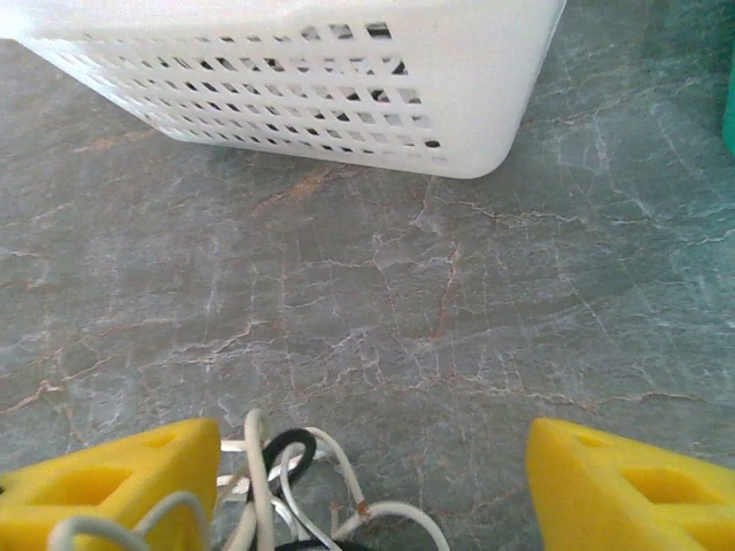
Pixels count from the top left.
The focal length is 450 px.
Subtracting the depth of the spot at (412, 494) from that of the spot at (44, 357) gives 0.073 m.
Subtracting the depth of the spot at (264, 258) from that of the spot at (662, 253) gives -0.049 m.
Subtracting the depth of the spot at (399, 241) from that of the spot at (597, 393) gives -0.048 m.
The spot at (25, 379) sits 0.209 m from the camera.
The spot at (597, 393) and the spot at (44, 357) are 0.239 m apart.
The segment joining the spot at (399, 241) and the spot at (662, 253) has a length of 0.095 m.
